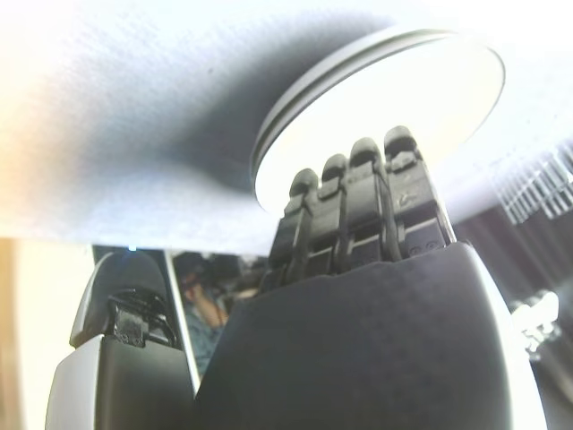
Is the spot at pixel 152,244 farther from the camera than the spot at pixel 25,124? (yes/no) Yes.
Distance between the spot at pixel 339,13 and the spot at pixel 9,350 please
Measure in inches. 22.1 inches.
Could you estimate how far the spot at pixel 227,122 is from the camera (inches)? 7.8 inches.
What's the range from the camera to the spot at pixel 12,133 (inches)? 6.1 inches.
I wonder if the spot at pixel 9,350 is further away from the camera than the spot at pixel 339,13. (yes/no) Yes.
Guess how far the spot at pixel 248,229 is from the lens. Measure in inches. 14.1 inches.
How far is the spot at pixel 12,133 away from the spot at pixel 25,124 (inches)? 0.4 inches.
